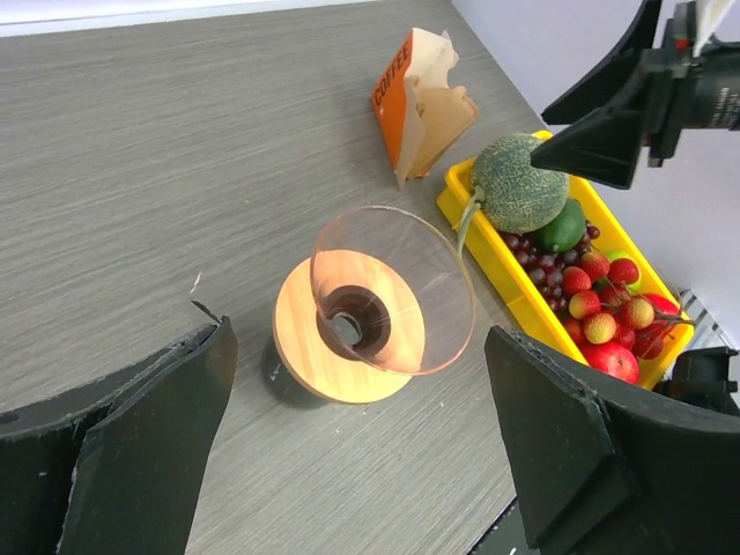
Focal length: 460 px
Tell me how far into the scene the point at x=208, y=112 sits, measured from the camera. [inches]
21.0 in
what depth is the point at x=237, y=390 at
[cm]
42.3 cm
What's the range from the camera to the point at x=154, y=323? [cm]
41.6 cm
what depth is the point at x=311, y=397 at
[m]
0.447 m
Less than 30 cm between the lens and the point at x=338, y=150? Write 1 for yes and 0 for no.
0
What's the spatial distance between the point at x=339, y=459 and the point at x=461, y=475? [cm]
13.9 cm
